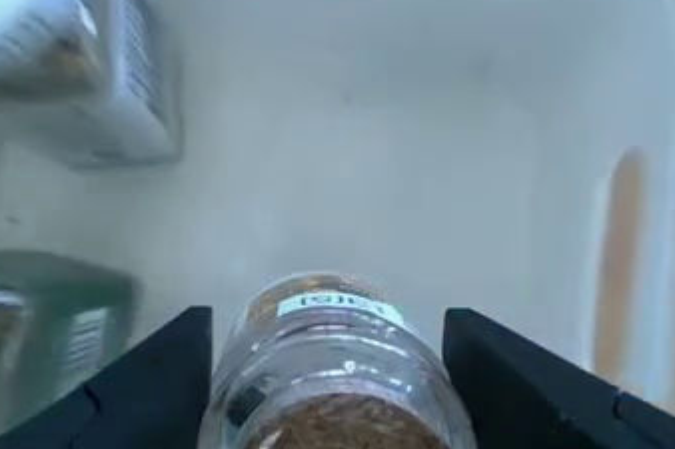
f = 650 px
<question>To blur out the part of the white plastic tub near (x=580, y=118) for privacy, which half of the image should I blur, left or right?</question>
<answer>right</answer>
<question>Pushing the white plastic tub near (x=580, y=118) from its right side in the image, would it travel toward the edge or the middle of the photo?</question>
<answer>the middle</answer>
